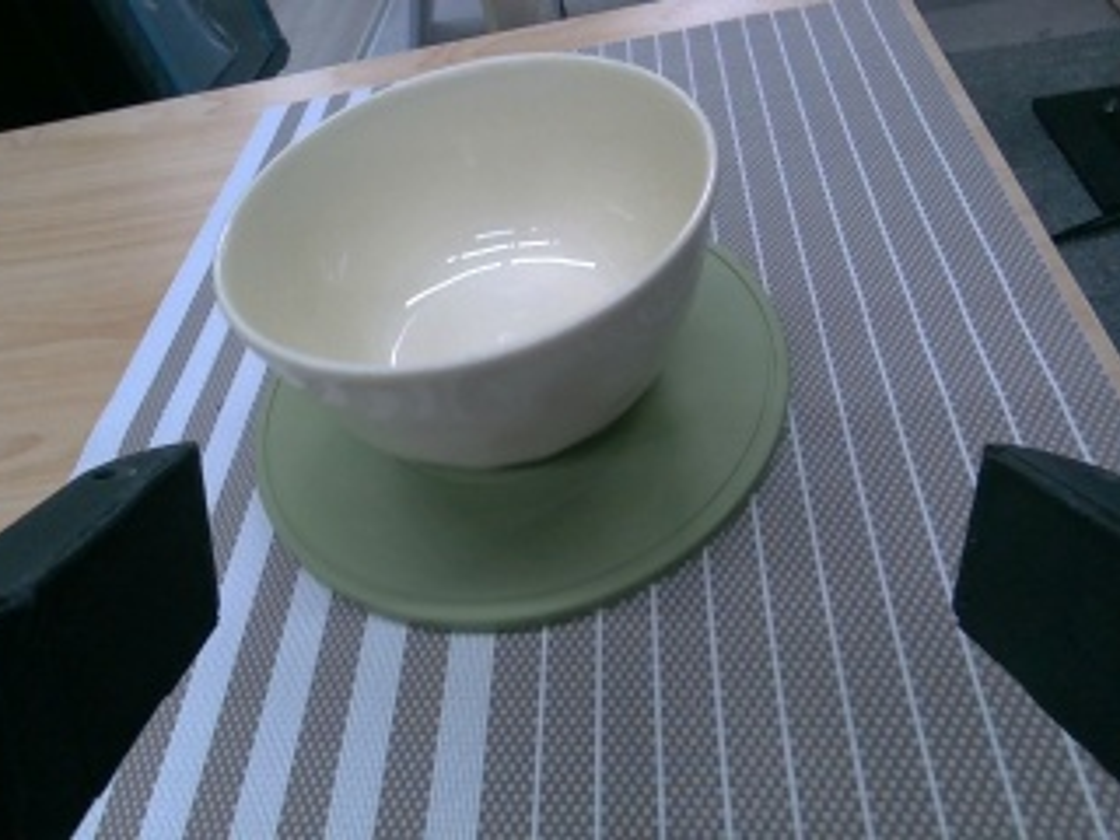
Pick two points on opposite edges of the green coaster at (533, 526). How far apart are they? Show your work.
Actual size ~ 14.1 cm
Opposite edges: (283, 542), (785, 388)
Size in the image = sqrt((785 - 283)**2 + (542 - 388)**2) = 525 px
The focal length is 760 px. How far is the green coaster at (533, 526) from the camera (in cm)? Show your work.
Depth = focal length * actual size / size in the image = 760 * 14.1 / 525 = 20.4 cm
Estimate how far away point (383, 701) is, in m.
0.178
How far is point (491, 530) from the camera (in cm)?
19.5
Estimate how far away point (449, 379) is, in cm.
14.5
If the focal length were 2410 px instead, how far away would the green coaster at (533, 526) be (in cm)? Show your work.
Depth = focal length * actual size / size in the image = 2410 * 14.1 / 525 = 64.7 cm
